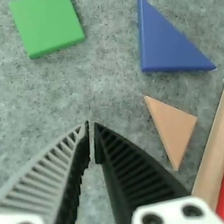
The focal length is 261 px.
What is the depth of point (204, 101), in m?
0.17
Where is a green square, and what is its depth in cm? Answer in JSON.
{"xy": [48, 21], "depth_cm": 14.8}
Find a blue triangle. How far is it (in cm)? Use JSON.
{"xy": [167, 44], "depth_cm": 15.4}
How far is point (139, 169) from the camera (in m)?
0.10
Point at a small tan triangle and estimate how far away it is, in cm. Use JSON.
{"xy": [173, 131], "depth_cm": 14.8}
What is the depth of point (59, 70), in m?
0.15
